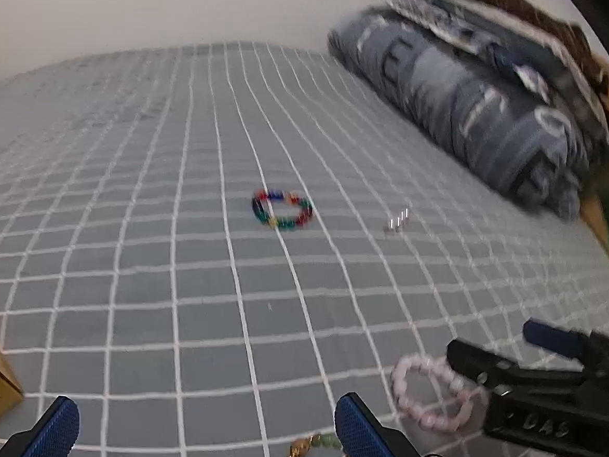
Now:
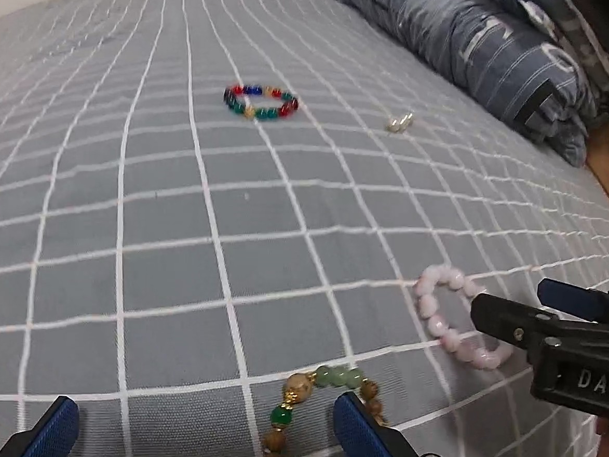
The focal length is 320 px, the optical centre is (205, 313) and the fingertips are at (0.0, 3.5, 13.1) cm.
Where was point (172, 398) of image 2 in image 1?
[216, 452]
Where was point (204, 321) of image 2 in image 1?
[239, 400]
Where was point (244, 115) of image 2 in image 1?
[268, 224]
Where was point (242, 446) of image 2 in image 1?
out of view
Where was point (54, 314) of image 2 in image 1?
[127, 389]
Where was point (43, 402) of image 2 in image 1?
[121, 452]
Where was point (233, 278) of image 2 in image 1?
[259, 370]
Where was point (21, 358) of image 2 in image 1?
[102, 419]
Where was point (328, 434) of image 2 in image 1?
out of view
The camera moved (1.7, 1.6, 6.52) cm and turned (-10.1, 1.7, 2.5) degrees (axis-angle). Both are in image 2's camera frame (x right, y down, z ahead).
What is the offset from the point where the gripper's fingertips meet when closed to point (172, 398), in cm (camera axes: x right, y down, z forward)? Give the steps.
In image 1: (216, 452)
Lens distortion: small
Corrected for the turn = (216, 452) rotated by (10.1, -1.7, -2.5) degrees = (211, 389)
Shift in x = 211 - 172 = 39 px
Pixels from centre = 211 - 205 = 6 px
Depth = (focal length * move right - pixels from centre * move ahead) / shift = (320 * 1.7 - 6 * 6.52) / 39 = (544 - 39.12) / 39 = 504.88 / 39 = 12.9 cm
Right of the camera = (x - centre x) * depth / focal length = (172 - 205) * 12.9 / 320 = -1.3 cm
Down from the camera = (y - centre y) * depth / focal length = (398 - 313) * 12.9 / 320 = 3.4 cm
Offset = (right, down, depth) - fingertips = (-1.3, 3.4, 12.9) - (0.0, 3.5, 13.1) = (-1.3, -0.1, -0.2) cm
Between the fingers? yes
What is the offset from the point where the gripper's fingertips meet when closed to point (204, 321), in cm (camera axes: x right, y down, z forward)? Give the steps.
In image 1: (239, 400)
Lens distortion: small
Corrected for the turn = (239, 400) rotated by (10.1, -1.7, -2.5) degrees = (231, 340)
Shift in x = 231 - 204 = 27 px
Pixels from centre = 231 - 205 = 26 px
Depth = (focal length * move right - pixels from centre * move ahead) / shift = (320 * 1.7 - 26 * 6.52) / 27 = (544 - 169.52) / 27 = 374.48 / 27 = 13.9 cm
Right of the camera = (x - centre x) * depth / focal length = (204 - 205) * 13.9 / 320 = 0.0 cm
Down from the camera = (y - centre y) * depth / focal length = (321 - 313) * 13.9 / 320 = 0.3 cm
Offset = (right, down, depth) - fingertips = (0.0, 0.3, 13.9) - (0.0, 3.5, 13.1) = (0.0, -3.2, 0.8) cm
Between the fingers? no
